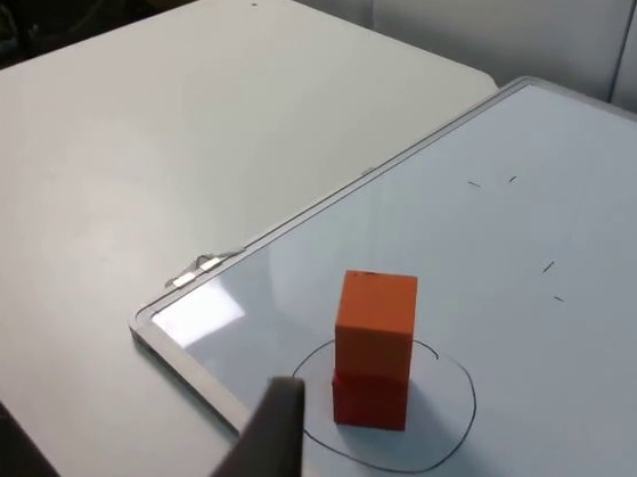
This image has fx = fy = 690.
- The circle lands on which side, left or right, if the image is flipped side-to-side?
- left
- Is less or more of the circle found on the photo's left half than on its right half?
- less
